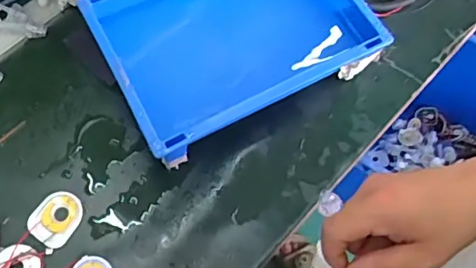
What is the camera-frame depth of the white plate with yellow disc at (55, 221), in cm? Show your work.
Edges: (78, 197), (37, 240)
Actual size across the line of sight ≈ 6.6 cm
Size in the image = √((78 - 37)² + (240 - 197)²) = 59 px
Focal length ≈ 510 px
Distance = focal length · actual size / size in the image = 510 · 6.6 / 59 = 57.1 cm
